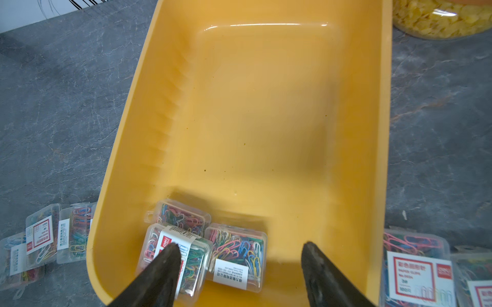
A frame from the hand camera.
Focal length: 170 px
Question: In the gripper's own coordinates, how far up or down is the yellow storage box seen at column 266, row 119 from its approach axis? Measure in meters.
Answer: The up/down offset of the yellow storage box seen at column 266, row 119 from the tool axis, in gripper coordinates, is 0.025 m up.

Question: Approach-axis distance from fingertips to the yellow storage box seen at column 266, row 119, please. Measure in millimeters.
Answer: 156 mm.

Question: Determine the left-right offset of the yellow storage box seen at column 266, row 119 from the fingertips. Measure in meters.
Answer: For the yellow storage box seen at column 266, row 119: 0.031 m right.

